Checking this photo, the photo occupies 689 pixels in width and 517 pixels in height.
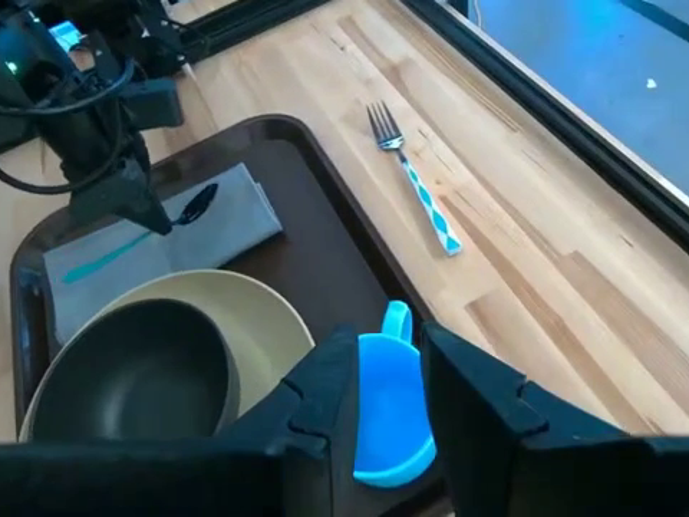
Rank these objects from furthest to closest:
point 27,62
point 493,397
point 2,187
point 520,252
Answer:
1. point 2,187
2. point 520,252
3. point 27,62
4. point 493,397

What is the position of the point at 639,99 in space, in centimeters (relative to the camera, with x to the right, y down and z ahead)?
(99.9, -53.7, 156.4)

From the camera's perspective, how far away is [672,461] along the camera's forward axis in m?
0.036

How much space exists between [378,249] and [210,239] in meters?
0.178

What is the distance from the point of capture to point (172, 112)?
1.326 feet

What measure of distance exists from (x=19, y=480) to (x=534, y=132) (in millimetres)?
522

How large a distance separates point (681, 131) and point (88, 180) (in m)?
1.720

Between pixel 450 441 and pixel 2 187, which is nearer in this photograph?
pixel 450 441

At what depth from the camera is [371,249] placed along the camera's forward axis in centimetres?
43.7

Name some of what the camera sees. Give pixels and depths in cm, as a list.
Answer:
- teal handle (99, 262): 50.0 cm

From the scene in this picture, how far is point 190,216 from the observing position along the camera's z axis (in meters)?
0.507

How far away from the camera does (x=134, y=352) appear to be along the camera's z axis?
0.374m

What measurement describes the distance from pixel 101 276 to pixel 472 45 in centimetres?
50.1

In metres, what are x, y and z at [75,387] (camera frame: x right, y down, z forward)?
(-0.204, 0.098, 0.356)

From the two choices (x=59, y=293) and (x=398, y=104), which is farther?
(x=398, y=104)

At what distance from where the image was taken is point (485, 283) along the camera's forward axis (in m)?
0.408

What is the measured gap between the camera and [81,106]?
34.0 centimetres

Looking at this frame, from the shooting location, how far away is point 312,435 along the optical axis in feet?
0.193
